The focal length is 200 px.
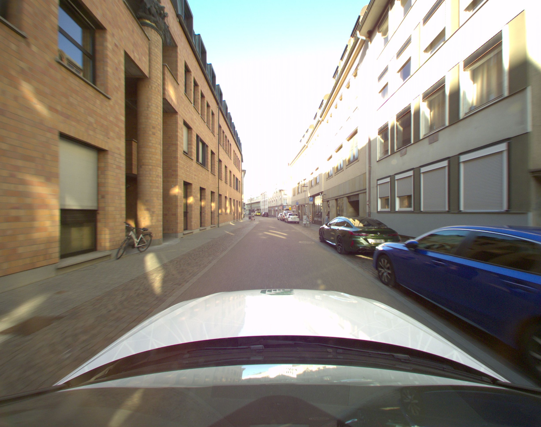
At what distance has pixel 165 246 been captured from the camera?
29.3ft

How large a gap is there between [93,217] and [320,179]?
2113 centimetres

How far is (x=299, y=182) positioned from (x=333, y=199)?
19086 mm

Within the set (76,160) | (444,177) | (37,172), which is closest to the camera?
(37,172)

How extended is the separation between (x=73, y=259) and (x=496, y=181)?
1115 centimetres

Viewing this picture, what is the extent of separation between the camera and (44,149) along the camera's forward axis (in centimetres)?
451

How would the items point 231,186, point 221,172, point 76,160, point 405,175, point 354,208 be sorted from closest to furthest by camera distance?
point 76,160, point 405,175, point 354,208, point 221,172, point 231,186

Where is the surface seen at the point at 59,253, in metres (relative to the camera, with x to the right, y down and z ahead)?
(-5.16, 0.97, 4.87)

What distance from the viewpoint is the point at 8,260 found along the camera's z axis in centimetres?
388

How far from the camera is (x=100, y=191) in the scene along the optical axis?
6442 mm

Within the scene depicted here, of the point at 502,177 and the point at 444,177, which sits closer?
the point at 502,177

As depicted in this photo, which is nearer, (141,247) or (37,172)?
(37,172)

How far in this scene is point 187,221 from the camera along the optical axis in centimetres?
1388

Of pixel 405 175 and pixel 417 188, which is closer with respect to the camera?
pixel 417 188

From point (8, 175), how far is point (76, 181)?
71.2 inches

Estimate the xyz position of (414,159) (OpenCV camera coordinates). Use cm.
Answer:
(553, -205, 801)

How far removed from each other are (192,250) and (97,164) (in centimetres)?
427

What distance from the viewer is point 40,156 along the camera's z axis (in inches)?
175

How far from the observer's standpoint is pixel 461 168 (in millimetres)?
5984

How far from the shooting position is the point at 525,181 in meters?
4.44

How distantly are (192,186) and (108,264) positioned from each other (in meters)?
8.67

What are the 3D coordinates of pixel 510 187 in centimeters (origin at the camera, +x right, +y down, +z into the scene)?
(553, -57, 474)

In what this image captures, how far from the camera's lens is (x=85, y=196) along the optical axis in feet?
19.3
